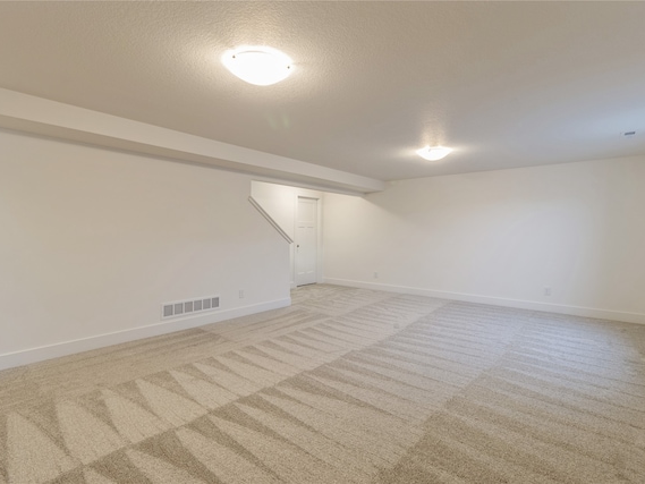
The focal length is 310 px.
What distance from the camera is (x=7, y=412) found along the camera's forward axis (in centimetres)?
222

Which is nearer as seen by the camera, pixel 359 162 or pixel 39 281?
pixel 39 281

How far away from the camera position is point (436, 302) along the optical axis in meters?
5.76

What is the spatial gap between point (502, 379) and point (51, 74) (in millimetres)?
4279

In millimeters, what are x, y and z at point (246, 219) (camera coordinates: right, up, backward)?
(-1139, 342, -4792)

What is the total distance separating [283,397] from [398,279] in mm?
4769

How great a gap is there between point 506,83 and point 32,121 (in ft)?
12.6

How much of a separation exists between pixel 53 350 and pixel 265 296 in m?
2.59

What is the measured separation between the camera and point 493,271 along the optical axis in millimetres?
5523

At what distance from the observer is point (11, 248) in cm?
295

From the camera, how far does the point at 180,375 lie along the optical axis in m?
2.78

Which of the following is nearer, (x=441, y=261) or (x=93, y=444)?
(x=93, y=444)

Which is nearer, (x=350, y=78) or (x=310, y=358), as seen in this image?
(x=350, y=78)

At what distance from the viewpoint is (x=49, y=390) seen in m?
2.53

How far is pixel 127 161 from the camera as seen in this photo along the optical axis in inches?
142

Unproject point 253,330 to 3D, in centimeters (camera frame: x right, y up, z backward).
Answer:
(-87, -113, -404)

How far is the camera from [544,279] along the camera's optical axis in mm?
5035

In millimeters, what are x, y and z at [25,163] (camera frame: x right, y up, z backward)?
(-2758, 727, -3002)

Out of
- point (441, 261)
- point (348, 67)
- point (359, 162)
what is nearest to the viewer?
point (348, 67)

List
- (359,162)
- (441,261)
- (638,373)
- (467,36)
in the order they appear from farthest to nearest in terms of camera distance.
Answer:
(441,261) → (359,162) → (638,373) → (467,36)

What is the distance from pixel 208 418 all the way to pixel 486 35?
9.61 feet

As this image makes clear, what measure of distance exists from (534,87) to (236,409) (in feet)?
10.7

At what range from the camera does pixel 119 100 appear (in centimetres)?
274
